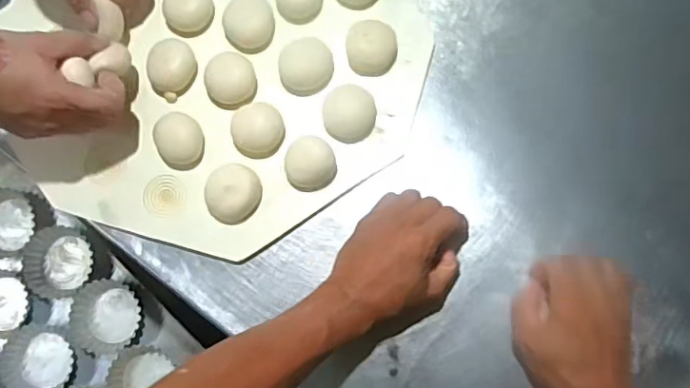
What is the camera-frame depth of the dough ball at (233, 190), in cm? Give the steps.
Edges: (232, 163), (232, 225)
Real size across the view ≈ 5.9 cm
Size in pixels = 225 - 163 = 62 px
Focal length ≈ 530 px
Depth = focal length * real size / size in pixels = 530 * 5.9 / 62 = 50.4 cm
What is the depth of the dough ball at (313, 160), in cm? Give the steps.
Edges: (310, 135), (310, 192)
Real size across the view ≈ 5.4 cm
Size in pixels = 192 - 135 = 57 px
Depth = focal length * real size / size in pixels = 530 * 5.4 / 57 = 50.2 cm
